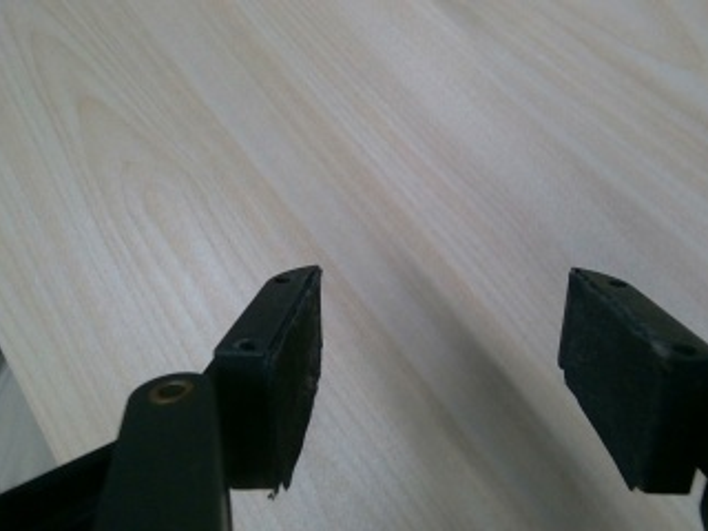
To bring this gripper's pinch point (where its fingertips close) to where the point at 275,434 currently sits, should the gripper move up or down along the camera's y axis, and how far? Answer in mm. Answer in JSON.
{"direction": "down", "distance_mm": 19}

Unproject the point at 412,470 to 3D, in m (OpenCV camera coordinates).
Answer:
(0.017, 0.058, 0.135)

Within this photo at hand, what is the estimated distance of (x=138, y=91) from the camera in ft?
0.621

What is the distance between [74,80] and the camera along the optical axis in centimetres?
19.8

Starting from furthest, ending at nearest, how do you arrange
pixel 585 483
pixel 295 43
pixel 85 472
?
pixel 295 43 → pixel 585 483 → pixel 85 472

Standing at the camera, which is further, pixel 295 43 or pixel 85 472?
pixel 295 43

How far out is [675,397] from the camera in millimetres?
65

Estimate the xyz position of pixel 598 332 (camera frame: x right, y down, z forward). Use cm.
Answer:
(4.4, 1.2, 8.2)

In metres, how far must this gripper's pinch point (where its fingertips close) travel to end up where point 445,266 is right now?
0.038

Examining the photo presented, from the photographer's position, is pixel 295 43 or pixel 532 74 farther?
pixel 295 43

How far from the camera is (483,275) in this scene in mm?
144

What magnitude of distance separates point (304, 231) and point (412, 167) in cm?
4.1

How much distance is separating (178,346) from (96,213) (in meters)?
0.060

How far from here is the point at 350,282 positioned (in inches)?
6.01

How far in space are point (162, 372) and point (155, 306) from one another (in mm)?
22

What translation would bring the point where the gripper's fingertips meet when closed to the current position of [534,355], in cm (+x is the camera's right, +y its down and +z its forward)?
(3.4, 2.0, 2.4)

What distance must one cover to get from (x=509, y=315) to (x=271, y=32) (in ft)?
0.444

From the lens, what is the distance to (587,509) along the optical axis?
12.3 cm

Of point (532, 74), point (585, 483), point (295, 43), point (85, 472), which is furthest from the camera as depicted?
point (295, 43)

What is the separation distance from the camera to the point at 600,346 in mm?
81

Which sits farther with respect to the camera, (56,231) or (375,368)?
(56,231)

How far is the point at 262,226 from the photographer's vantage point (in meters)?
0.164

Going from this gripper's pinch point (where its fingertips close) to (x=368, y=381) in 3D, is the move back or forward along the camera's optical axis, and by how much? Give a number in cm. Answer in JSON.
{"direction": "forward", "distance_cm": 3.3}

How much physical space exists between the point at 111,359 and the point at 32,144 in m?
0.093

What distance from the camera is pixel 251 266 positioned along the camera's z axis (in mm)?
161

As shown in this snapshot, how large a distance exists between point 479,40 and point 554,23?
0.026 m

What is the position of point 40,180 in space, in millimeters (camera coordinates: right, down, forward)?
(-116, -32, 189)
